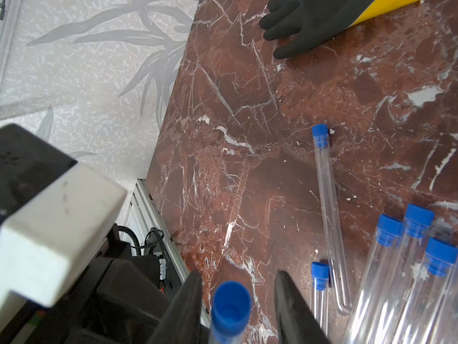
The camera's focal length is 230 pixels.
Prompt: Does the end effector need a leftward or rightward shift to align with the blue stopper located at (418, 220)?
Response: right

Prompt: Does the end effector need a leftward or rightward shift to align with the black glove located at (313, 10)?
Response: right

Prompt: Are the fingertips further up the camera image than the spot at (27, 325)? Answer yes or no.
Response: yes

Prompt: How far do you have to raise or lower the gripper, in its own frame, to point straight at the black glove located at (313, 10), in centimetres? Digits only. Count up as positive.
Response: 10.1

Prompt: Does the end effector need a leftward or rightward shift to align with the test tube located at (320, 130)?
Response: right

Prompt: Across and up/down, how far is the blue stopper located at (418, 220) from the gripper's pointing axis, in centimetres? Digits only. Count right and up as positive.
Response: [12.7, -2.7]

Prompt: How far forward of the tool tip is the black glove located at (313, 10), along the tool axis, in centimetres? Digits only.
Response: 22.9

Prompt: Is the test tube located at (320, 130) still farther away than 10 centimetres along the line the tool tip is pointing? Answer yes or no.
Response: yes

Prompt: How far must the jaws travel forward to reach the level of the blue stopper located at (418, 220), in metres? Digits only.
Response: 0.063

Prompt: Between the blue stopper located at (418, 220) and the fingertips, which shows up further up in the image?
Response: the blue stopper located at (418, 220)

